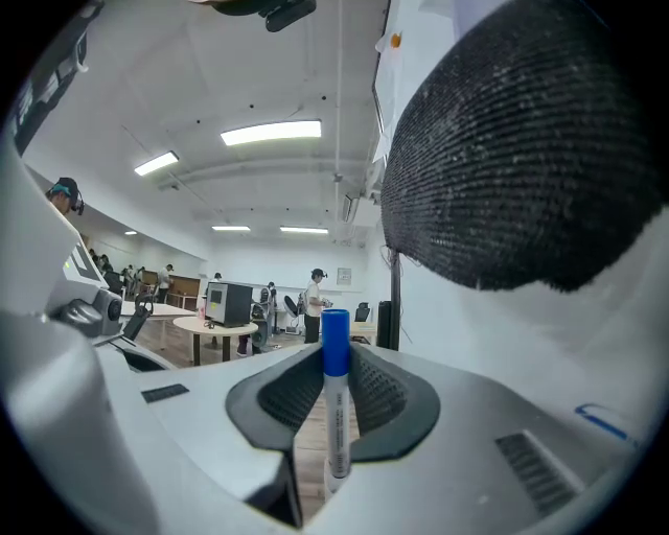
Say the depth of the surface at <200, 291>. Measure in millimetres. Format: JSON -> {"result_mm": 4455}
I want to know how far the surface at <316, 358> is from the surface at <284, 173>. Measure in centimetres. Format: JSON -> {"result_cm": 324.5}
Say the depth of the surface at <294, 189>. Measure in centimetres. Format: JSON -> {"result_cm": 308.3}
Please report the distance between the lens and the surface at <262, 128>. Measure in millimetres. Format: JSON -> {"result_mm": 1322}
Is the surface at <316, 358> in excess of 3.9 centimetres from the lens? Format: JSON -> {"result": true}
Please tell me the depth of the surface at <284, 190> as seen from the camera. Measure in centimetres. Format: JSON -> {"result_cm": 311.9}
